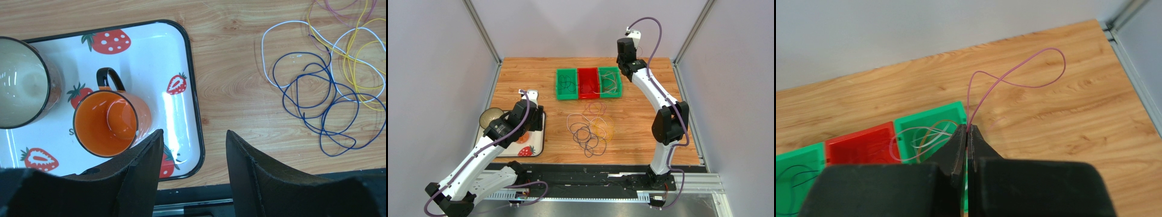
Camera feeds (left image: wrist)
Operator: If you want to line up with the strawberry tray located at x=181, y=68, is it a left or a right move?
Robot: Left
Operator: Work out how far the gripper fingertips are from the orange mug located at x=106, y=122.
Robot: 23.6 cm
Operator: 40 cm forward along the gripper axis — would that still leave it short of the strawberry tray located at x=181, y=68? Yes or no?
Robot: No
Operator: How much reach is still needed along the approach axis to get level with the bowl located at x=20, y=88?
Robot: 15.1 cm
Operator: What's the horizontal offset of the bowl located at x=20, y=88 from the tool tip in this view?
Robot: 29.2 cm left
